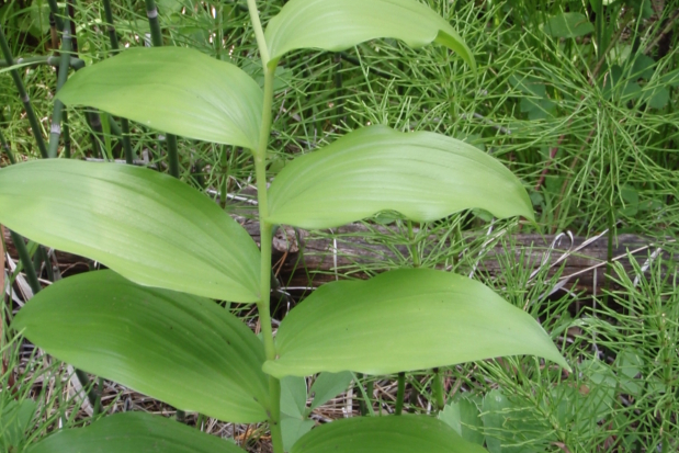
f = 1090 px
Q1. From this photo, how wide is the broad oval leaf at x=403, y=326, in m?
A1. about 0.049 m

Q2. Give the 3D distance separating the plant stem at x=263, y=248 and the broad oval leaf at x=403, y=326. Report lengths in m.
A2. about 0.087 m

Q3. Tell me the distance from the viewpoint to the broad oval leaf at x=403, y=326. Report lengths in m.
A3. about 0.510 m

Q4. What's the z-distance of the plant stem at x=263, y=248 from the camera, in m?
A4. about 0.553 m

